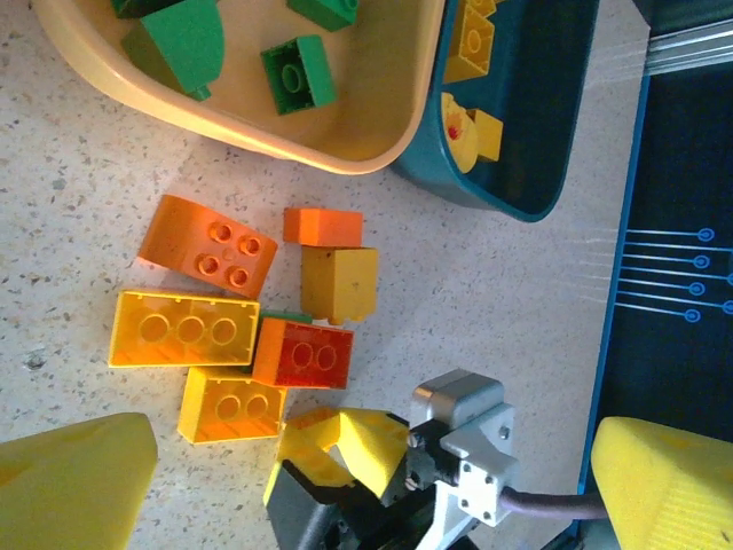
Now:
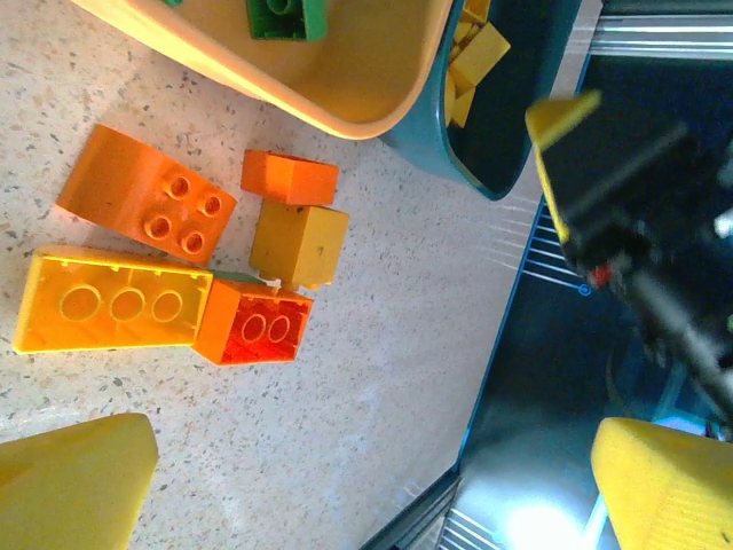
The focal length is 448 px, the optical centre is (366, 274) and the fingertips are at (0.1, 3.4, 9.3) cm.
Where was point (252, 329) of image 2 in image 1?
[301, 356]
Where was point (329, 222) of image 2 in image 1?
[360, 259]
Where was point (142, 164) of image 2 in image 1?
[194, 217]
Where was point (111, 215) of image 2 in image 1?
[174, 259]
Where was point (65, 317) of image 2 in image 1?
[144, 340]
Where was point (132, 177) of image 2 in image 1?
[187, 228]
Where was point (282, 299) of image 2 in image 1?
[324, 329]
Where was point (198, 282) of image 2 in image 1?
[248, 310]
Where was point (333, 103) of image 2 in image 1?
[345, 151]
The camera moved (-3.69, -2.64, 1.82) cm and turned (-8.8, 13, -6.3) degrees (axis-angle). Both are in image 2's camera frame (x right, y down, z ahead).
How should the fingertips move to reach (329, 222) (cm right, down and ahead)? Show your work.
Match in image 1: (360, 259)
Lens distortion: small
Corrected for the turn = (360, 259) rotated by (8.8, -13, 6.3) degrees = (261, 181)
Shift in x = 261 − 329 = -68 px
Pixels from centre = 261 − 366 = -105 px
Depth = (focal length × move right − pixels from centre × move ahead) / shift = (448 × (-3.69) − (-105) × 1.82) / (-68) = (-1653.12 − (-191.1)) / (-68) = -1462.02 / (-68) = 21.5 cm
Right of the camera = (x − centre x) × depth / focal length = (329 − 366) × 21.5 / 448 = -1.8 cm
Down from the camera = (y − centre y) × depth / focal length = (222 − 274) × 21.5 / 448 = -2.5 cm
Offset = (right, down, depth) − fingertips = (-1.8, -2.5, 21.5) − (0.1, 3.4, 9.3) = (-1.9, -5.9, 12.2) cm
If I closed now, would that point be between the fingertips? no
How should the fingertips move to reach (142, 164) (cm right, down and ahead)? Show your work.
Match in image 1: (194, 217)
Lens distortion: small
Corrected for the turn = (194, 217) rotated by (8.8, -13, 6.3) degrees = (67, 105)
Shift in x = 67 − 142 = -75 px
Pixels from centre = 67 − 366 = -299 px
Depth = (focal length × move right − pixels from centre × move ahead) / shift = (448 × (-3.69) − (-299) × 1.82) / (-75) = (-1653.12 − (-544.18)) / (-75) = -1108.94 / (-75) = 14.8 cm
Right of the camera = (x − centre x) × depth / focal length = (142 − 366) × 14.8 / 448 = -7.4 cm
Down from the camera = (y − centre y) × depth / focal length = (164 − 274) × 14.8 / 448 = -3.6 cm
Offset = (right, down, depth) − fingertips = (-7.4, -3.6, 14.8) − (0.1, 3.4, 9.3) = (-7.5, -7.0, 5.5) cm
If I closed now, would that point be between the fingertips? no
